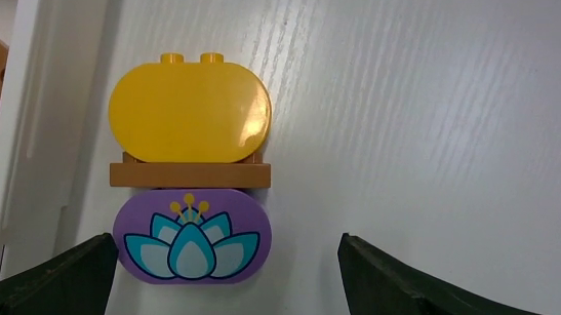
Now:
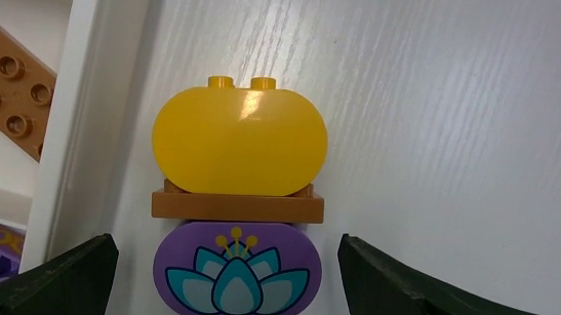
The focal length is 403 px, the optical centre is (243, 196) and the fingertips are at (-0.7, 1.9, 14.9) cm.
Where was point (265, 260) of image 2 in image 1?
[217, 224]
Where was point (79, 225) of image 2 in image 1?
[45, 197]
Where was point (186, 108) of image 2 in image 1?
[138, 83]
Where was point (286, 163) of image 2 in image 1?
[233, 132]
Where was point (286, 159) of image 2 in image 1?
[232, 128]
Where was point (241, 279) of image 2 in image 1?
[195, 243]
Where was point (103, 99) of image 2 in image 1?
[61, 81]
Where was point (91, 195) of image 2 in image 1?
[56, 169]
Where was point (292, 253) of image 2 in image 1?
[242, 217]
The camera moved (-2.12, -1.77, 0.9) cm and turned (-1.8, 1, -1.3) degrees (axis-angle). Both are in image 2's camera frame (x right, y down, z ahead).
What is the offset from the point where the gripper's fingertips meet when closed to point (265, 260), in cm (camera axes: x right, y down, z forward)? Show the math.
In image 1: (217, 224)
Lens distortion: small
With the camera's turn undone = (217, 224) rotated by (1.8, -1, 1.3) degrees = (209, 211)
Parallax in x = 209 - 265 = -56 px
Pixels from centre = 209 - 243 = -34 px
Depth = (focal length * move right - pixels from centre * move ahead) / parallax = (403 * (-2.12) - (-34) * 0.9) / (-56) = (-854.36 - (-30.6)) / (-56) = -823.76 / (-56) = 14.7 cm
Right of the camera = (x - centre x) * depth / focal length = (265 - 243) * 14.7 / 403 = 0.8 cm
Down from the camera = (y - centre y) * depth / focal length = (260 - 196) * 14.7 / 403 = 2.3 cm
From the fingertips = (right, down, depth) - fingertips = (0.8, 2.3, 14.7) - (-0.7, 1.9, 14.9) = (1.5, 0.4, -0.2) cm
Between the fingers? yes
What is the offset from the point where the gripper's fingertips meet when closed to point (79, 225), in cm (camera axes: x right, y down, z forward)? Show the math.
In image 1: (45, 197)
Lens distortion: small
With the camera's turn undone = (45, 197) rotated by (1.8, -1, 1.3) degrees = (36, 180)
Parallax in y = 180 - 225 = -45 px
Pixels from centre = 180 - 196 = -16 px
Depth = (focal length * move down - pixels from centre * move ahead) / parallax = (403 * (-1.77) - (-16) * 0.9) / (-45) = (-713.31 - (-14.4)) / (-45) = -698.91 / (-45) = 15.5 cm
Right of the camera = (x - centre x) * depth / focal length = (79 - 243) * 15.5 / 403 = -6.3 cm
Down from the camera = (y - centre y) * depth / focal length = (225 - 196) * 15.5 / 403 = 1.1 cm
From the fingertips = (right, down, depth) - fingertips = (-6.3, 1.1, 15.5) - (-0.7, 1.9, 14.9) = (-5.6, -0.8, 0.6) cm
Between the fingers? no
